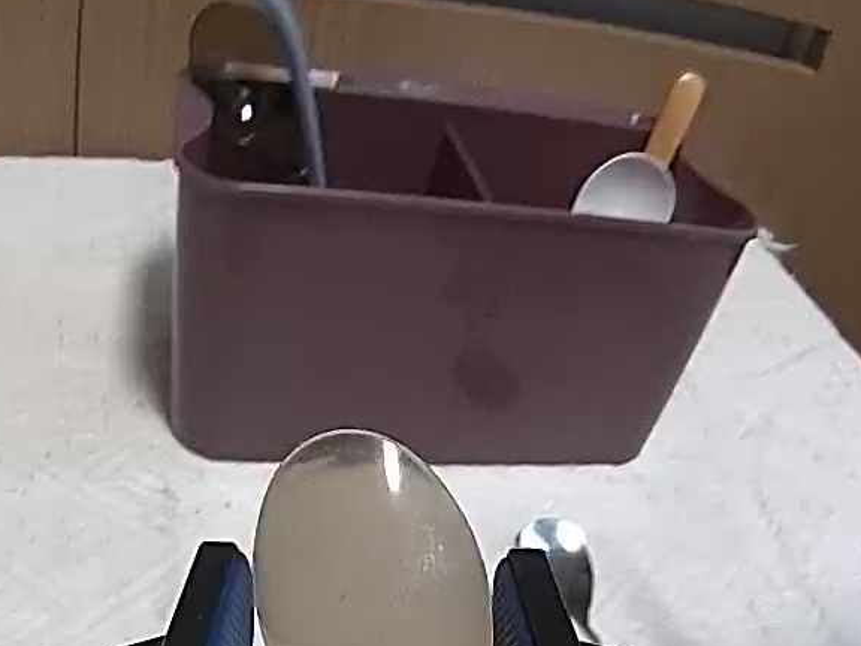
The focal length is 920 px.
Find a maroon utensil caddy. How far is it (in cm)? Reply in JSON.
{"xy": [425, 296], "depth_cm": 27.5}
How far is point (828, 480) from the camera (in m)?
0.351
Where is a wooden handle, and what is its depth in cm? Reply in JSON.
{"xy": [682, 100], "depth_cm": 33.0}
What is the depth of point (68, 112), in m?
0.451
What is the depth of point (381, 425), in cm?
30.6
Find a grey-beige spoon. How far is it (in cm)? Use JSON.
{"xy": [375, 627], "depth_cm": 12.3}
